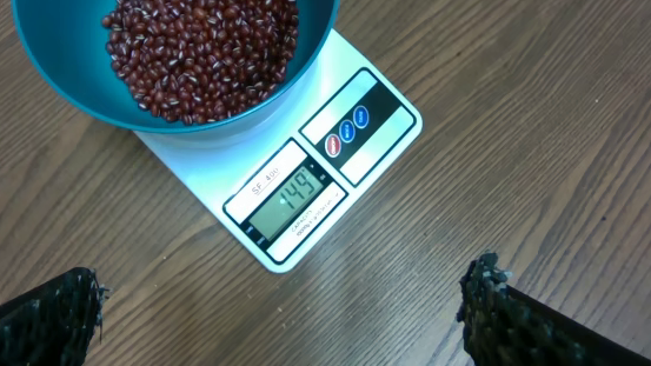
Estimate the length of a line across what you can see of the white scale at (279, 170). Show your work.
Physical span ~ 15.1 cm
Edge pixels: (207, 207), (360, 54)
Apparent span = sqrt((360 - 207)**2 + (207 - 54)**2) = 216 px
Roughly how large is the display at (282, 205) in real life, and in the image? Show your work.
Physical span ~ 5.1 cm
Edge pixels: (258, 230), (313, 176)
Apparent span = sqrt((313 - 258)**2 + (230 - 176)**2) = 77 px
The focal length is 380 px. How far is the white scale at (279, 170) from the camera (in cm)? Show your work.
Distance = focal length * physical span / apparent span = 380 * 15.1 / 216 = 26.6 cm
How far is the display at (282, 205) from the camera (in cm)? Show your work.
Distance = focal length * physical span / apparent span = 380 * 5.1 / 77 = 25.2 cm
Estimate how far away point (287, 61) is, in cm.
24.7
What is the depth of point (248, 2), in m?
0.242
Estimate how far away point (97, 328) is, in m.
0.258
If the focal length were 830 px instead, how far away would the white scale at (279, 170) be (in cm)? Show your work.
Distance = focal length * physical span / apparent span = 830 * 15.1 / 216 = 58.0 cm
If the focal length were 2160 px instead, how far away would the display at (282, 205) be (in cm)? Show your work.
Distance = focal length * physical span / apparent span = 2160 * 5.1 / 77 = 143.1 cm
